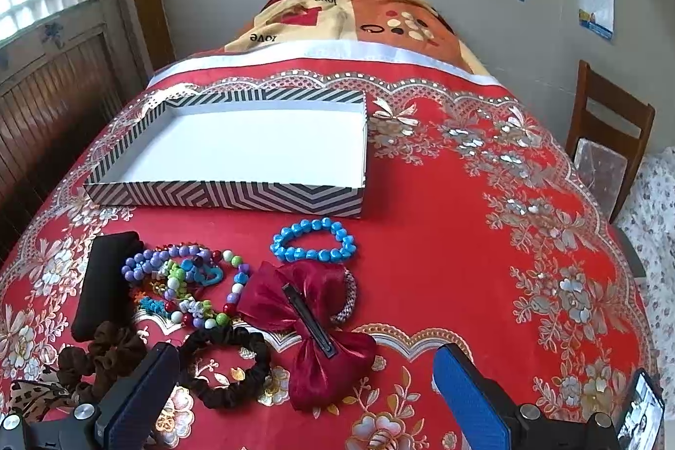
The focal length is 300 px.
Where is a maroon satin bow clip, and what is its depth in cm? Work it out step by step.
Location: (309, 319)
Edges: (279, 268), (349, 391)
Apparent span = √((349 − 279)² + (391 − 268)²) = 142 px
True span ≈ 9.7 cm
Depth = focal length × true span / apparent span = 300 × 9.7 / 142 = 20.5 cm
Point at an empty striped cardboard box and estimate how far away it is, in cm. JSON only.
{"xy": [225, 199], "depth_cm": 28.1}
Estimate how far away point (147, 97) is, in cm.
48.3
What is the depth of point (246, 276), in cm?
23.6
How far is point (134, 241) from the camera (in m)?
0.256
